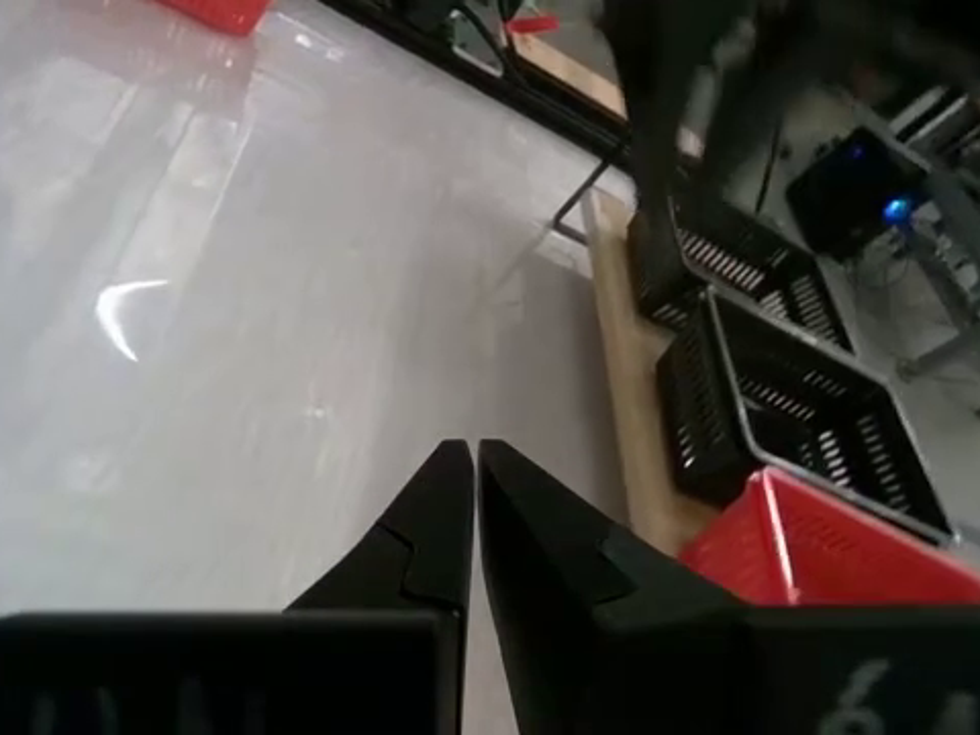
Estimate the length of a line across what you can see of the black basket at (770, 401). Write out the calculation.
Actual size ≈ 16.8 cm
Edge pixels: (657, 370), (946, 514)
Apparent size = √((946 - 657)² + (514 - 370)²) = 323 px
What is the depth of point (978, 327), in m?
2.596
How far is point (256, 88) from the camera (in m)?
0.438
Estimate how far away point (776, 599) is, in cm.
25.8
